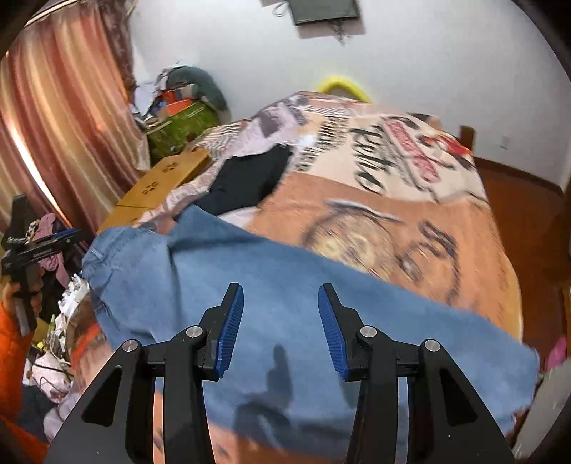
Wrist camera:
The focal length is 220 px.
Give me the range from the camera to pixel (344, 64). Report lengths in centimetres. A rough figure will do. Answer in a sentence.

It's about 104 centimeters away.

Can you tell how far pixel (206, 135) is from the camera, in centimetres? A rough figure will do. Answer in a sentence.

Its depth is about 107 centimeters.

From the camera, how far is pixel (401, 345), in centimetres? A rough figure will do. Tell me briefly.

Somewhere near 7 centimeters.

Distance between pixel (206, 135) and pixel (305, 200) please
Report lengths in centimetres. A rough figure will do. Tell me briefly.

Best guess: 98 centimeters.

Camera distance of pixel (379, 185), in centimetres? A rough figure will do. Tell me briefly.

37 centimeters from the camera.

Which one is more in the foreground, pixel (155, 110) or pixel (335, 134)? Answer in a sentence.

Pixel (335, 134) is closer.

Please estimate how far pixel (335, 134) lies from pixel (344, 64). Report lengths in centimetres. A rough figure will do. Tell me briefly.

About 98 centimeters, straight-line.

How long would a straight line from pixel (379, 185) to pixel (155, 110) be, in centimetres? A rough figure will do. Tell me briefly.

Approximately 184 centimeters.

